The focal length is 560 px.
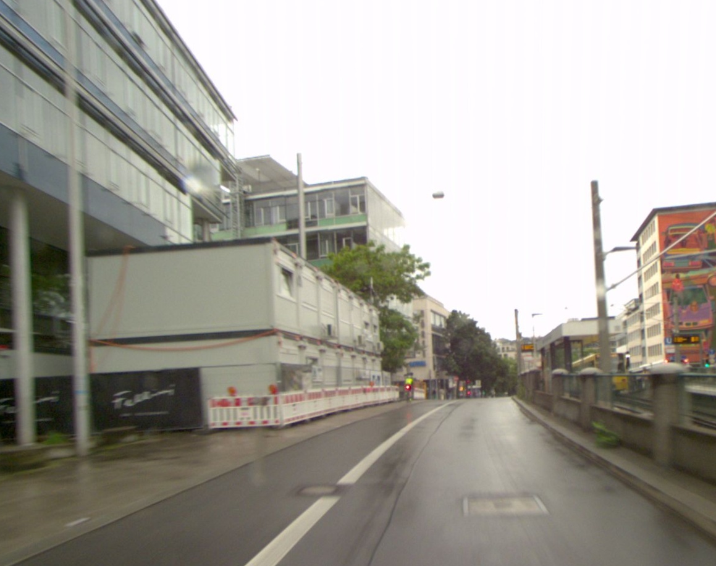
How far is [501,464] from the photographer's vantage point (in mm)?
9246

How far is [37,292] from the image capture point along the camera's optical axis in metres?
26.3

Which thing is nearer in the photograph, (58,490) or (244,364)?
(58,490)

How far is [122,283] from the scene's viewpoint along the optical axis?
1897 cm

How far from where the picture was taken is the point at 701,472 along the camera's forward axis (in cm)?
585

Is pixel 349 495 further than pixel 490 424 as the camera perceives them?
No

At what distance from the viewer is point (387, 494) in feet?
24.6

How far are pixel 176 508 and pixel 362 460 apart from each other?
13.7 feet

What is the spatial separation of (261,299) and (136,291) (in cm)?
402

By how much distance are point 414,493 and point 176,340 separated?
1253 cm

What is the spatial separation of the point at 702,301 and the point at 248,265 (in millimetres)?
68135

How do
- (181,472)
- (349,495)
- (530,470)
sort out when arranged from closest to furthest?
(349,495) → (530,470) → (181,472)

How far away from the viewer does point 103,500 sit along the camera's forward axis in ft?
26.2

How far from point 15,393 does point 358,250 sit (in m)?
23.4

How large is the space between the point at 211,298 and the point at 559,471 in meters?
12.7

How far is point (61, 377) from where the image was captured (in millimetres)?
20566

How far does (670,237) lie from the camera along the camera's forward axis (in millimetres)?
69904

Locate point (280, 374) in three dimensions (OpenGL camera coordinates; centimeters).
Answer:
(-228, -284, -1742)

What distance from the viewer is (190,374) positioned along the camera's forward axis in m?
17.6

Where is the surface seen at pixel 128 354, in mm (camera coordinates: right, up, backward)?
(-6975, -2321, -18580)

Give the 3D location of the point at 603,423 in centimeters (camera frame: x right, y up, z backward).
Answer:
(492, -276, -1040)

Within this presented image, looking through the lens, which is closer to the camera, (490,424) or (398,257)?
(490,424)

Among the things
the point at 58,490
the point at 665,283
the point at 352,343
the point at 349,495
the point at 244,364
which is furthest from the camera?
the point at 665,283
